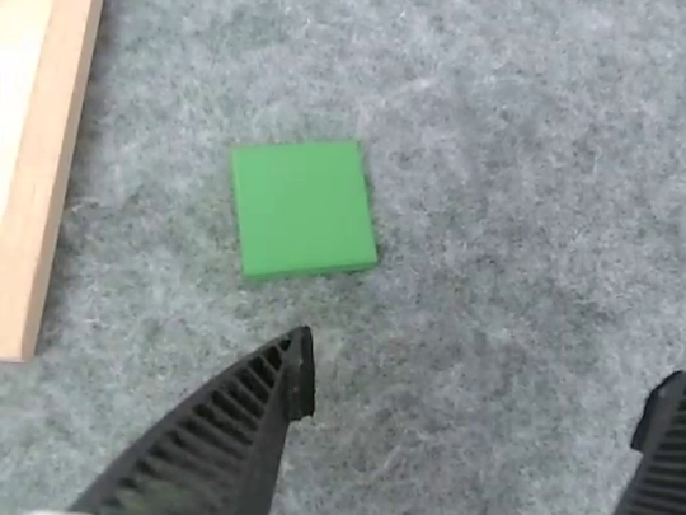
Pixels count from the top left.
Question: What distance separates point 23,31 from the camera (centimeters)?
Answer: It's 16.2 centimeters away.

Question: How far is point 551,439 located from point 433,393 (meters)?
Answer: Around 0.035 meters.

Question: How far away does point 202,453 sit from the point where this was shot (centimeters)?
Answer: About 9.0 centimeters from the camera.

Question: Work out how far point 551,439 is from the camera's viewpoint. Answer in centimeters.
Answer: The camera is 16.1 centimeters from point 551,439.

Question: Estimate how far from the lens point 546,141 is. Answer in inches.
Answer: I'd estimate 7.2 inches.

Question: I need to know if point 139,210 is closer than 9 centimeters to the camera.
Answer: No.

